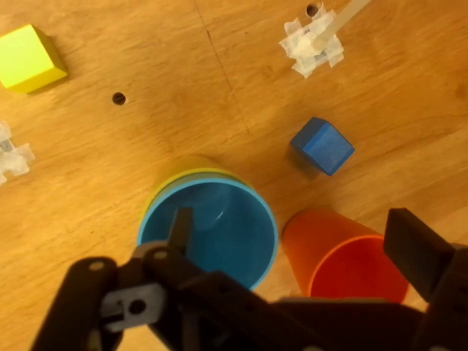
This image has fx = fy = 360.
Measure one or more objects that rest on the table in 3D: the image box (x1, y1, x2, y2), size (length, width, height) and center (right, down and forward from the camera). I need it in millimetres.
1. blue cube: [291, 117, 354, 176], [37, 30, 30], [66, -25, 287] mm

